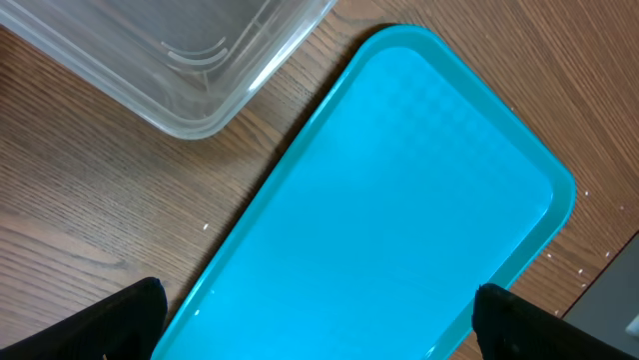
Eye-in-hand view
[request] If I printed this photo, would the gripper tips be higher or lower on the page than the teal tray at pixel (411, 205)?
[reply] Lower
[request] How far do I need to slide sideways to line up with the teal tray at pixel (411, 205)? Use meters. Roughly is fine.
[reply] Right: 0.09 meters
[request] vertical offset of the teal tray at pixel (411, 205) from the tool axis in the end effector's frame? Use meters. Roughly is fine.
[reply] Down: 0.09 meters
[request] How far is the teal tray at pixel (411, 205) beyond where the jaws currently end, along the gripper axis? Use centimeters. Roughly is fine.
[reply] 20 centimeters
